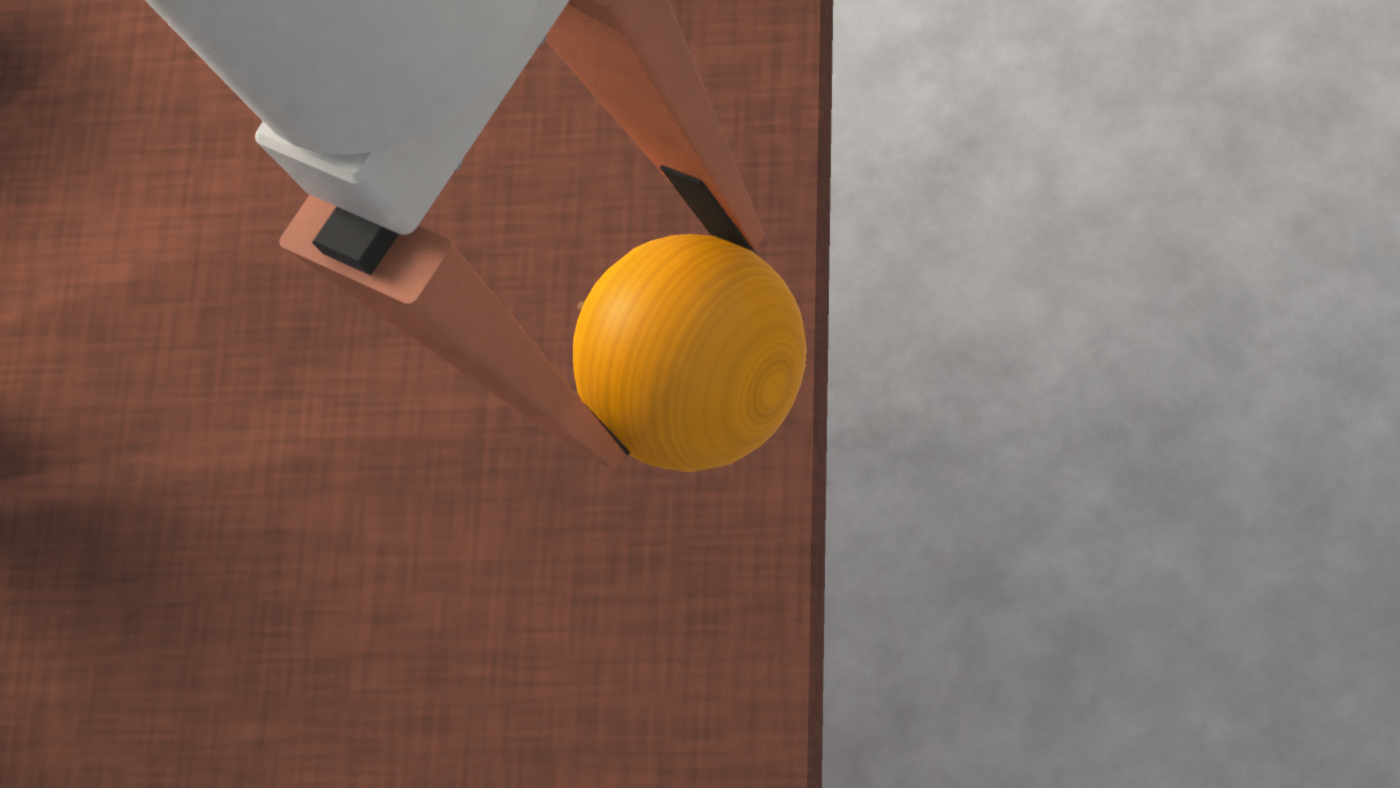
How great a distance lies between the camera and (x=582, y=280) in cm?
101.1

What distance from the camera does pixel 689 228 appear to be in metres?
1.012

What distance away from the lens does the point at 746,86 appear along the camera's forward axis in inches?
40.64

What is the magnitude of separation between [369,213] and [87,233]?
1.765ft

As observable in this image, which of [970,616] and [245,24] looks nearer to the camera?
[245,24]

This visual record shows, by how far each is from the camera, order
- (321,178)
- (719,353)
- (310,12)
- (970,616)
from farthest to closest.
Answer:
(970,616) → (719,353) → (321,178) → (310,12)

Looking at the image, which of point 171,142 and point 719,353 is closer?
point 719,353

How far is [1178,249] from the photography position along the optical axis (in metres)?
1.856

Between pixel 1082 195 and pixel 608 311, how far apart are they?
128.2 cm

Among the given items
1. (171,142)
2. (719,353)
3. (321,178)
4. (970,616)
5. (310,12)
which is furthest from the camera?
(970,616)

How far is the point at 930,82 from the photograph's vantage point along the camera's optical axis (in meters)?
1.940

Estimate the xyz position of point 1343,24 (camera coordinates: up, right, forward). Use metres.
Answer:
(0.272, 0.475, 1.903)

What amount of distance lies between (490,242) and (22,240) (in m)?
0.198

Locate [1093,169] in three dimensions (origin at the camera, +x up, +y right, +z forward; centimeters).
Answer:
(16.4, 28.8, 189.1)

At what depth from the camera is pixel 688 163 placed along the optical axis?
634 mm

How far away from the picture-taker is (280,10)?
488mm

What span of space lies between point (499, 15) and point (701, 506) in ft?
1.526

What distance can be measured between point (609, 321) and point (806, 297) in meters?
0.356

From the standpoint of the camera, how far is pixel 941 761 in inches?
68.55

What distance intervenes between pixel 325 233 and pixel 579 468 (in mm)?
426

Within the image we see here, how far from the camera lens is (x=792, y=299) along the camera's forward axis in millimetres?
659

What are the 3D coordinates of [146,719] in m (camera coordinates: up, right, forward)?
(-0.122, -0.208, 0.969)

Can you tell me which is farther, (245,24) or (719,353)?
(719,353)
